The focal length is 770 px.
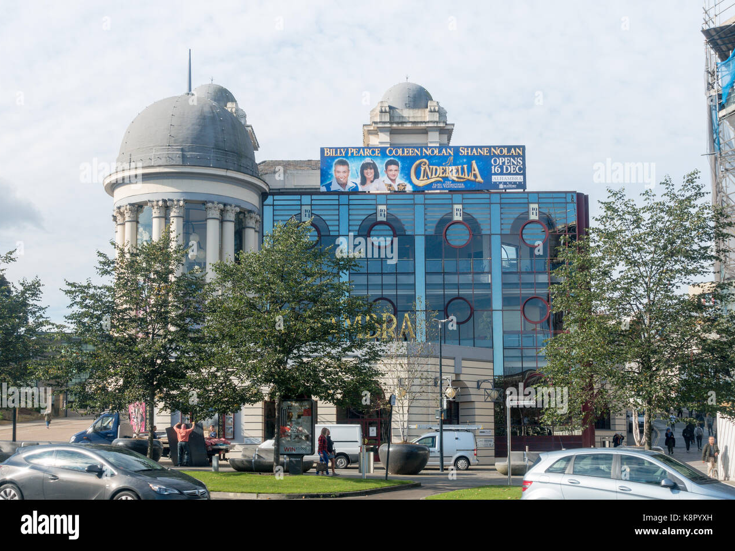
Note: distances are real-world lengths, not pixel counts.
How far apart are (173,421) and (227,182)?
1875 cm

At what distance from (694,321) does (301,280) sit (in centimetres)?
1279

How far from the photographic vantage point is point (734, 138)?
42.6m

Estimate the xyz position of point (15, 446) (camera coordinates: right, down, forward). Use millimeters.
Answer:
(-13640, 6618, 29875)

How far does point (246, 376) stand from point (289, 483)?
5139 millimetres

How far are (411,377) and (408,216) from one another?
2048 cm

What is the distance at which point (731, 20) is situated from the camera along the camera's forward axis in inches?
1784

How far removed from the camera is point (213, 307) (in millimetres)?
28087

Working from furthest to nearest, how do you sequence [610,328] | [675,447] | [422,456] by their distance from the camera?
1. [675,447]
2. [422,456]
3. [610,328]

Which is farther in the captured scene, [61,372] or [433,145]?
[433,145]

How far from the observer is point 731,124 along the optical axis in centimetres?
4215

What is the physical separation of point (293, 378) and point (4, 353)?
15.7 meters

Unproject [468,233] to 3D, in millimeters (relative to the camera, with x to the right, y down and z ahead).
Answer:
(7981, -3289, 60728)

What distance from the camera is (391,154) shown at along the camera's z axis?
6331 cm

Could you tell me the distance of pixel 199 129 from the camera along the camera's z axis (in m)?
58.2

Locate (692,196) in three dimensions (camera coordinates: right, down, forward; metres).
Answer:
(10.10, -2.47, 24.04)

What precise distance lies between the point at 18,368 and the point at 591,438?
123ft

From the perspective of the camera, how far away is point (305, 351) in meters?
27.4

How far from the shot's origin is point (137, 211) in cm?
5732

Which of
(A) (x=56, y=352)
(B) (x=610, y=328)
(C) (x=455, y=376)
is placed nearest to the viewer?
(B) (x=610, y=328)

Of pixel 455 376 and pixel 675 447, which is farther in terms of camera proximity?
pixel 675 447

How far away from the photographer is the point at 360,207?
6162 cm
